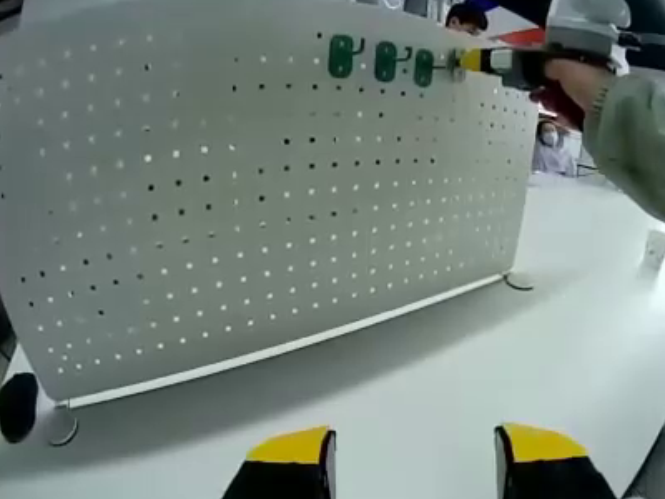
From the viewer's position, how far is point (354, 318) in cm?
42.8

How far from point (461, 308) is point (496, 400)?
0.598 feet

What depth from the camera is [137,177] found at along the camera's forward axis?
10.47 inches

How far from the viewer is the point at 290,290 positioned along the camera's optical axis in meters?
0.374

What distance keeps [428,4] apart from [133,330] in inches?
116.56

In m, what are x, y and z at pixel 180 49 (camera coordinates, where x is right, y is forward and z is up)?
(-0.137, 0.241, 0.164)

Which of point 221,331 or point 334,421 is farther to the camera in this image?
point 221,331

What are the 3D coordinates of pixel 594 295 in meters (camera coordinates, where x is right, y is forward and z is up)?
(0.444, 0.479, -0.077)

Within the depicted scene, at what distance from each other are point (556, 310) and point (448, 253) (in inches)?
7.69

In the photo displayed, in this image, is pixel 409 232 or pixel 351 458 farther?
pixel 409 232

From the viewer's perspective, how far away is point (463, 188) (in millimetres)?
437

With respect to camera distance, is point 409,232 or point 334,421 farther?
point 409,232

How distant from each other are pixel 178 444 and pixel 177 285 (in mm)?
148

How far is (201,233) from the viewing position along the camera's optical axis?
31.0 cm

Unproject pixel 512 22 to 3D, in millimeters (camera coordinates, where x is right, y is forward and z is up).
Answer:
(2066, 3335, 2935)

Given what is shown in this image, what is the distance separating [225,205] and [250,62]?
0.129 m

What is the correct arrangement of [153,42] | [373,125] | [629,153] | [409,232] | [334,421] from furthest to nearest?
[409,232]
[373,125]
[334,421]
[153,42]
[629,153]

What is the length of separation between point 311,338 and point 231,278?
12.6cm

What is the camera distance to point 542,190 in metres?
1.281

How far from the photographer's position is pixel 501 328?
0.416 meters

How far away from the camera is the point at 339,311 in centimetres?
41.4

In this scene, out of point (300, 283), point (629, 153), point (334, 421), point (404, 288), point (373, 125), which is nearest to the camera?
point (629, 153)

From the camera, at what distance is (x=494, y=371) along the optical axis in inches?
13.45
